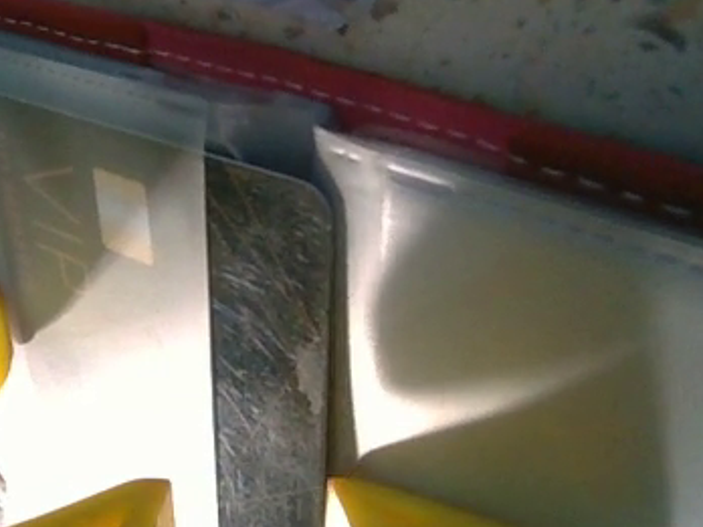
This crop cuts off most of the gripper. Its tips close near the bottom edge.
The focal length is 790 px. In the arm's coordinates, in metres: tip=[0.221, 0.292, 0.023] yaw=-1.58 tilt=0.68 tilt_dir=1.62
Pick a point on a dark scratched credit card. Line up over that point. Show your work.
Dark scratched credit card: pixel (265, 338)
Going straight down, the gripper lands at: (274, 492)
Error right in the picture ≈ -0.001 m
Error up in the picture ≈ 0.023 m
Picture right, in the arm's axes = (cos(yaw), sin(yaw)) = (cos(-1.58), sin(-1.58)) = (-0.009, -1.000)
Picture up, in the arm's axes = (-sin(yaw), cos(yaw)) = (1.000, -0.009)
Move = error right × picture right + error up × picture up = -0.001 × (-0.009, -1.000) + 0.023 × (1.000, -0.009) = (0.023, 0.001) m
Goal = tip + move = (0.221, 0.292) + (0.023, 0.001) = (0.244, 0.293) m
Distance to move = √(0.023² + 0.001²) = 0.023 m
Lined up before the move (within 0.02 m)? 0.023 ≥ 0.02, so no
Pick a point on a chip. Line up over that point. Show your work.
Chip: pixel (124, 219)
Going straight down, the gripper lands at: (274, 492)
Error right in the picture ≈ -0.021 m
Error up in the picture ≈ 0.031 m
Picture right, in the arm's axes = (cos(yaw), sin(yaw)) = (cos(-1.58), sin(-1.58)) = (-0.009, -1.000)
Picture up, in the arm's axes = (-sin(yaw), cos(yaw)) = (1.000, -0.009)
Move = error right × picture right + error up × picture up = -0.021 × (-0.009, -1.000) + 0.031 × (1.000, -0.009) = (0.031, 0.021) m
Goal = tip + move = (0.221, 0.292) + (0.031, 0.021) = (0.252, 0.313) m
Distance to move = √(0.031² + 0.021²) = 0.037 m
Lined up before the move (within 0.02 m)? 0.037 ≥ 0.02, so no
